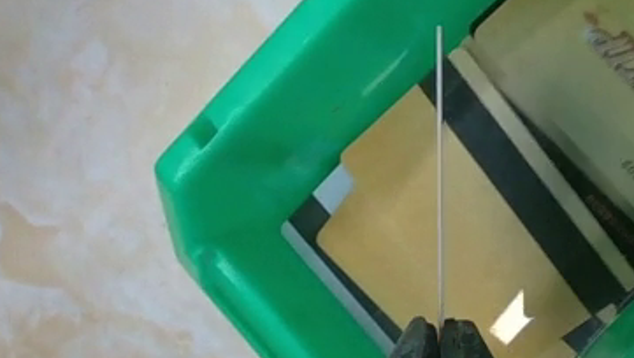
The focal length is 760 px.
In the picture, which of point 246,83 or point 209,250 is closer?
point 246,83

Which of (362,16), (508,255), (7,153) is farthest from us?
(7,153)

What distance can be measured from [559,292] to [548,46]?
7.0 centimetres

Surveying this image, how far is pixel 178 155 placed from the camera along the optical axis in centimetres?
20.2

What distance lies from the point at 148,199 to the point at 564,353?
16.6 cm

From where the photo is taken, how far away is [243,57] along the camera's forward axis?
0.927ft

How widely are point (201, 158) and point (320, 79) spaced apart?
0.04 metres

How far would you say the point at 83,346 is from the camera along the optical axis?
31.3cm

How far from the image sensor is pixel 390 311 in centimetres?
23.7

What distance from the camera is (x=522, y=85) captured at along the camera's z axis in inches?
8.31

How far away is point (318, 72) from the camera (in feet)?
0.65

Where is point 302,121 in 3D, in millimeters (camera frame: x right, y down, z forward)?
(-3, -15, 214)

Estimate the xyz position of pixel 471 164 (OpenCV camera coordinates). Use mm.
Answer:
(45, -4, 219)

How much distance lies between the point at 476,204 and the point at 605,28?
6.1 cm

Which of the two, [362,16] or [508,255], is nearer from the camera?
[362,16]

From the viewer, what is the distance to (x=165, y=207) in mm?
214

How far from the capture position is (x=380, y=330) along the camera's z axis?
239 millimetres

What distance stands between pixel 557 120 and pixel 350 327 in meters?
0.09

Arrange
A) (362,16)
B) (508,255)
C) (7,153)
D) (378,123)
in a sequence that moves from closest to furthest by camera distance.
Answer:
(362,16) < (508,255) < (378,123) < (7,153)

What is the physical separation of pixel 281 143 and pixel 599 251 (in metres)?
0.09

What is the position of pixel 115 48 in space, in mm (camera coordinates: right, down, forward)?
(-73, -48, 307)

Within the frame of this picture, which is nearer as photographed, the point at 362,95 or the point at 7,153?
the point at 362,95

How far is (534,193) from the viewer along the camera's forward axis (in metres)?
0.21
